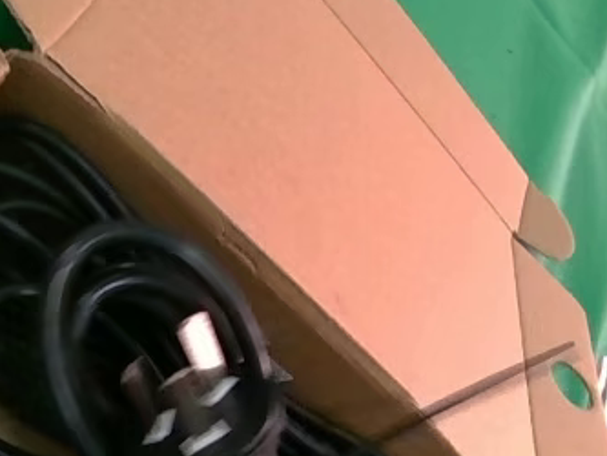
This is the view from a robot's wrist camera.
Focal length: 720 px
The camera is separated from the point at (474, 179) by 15 inches.
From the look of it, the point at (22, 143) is 7 inches from the camera.
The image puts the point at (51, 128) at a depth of 7 inches.
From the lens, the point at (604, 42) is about 21 inches away.
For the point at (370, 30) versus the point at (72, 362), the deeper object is the point at (370, 30).
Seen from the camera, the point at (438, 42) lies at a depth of 16 inches.
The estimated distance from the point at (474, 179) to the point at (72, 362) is 10 inches.
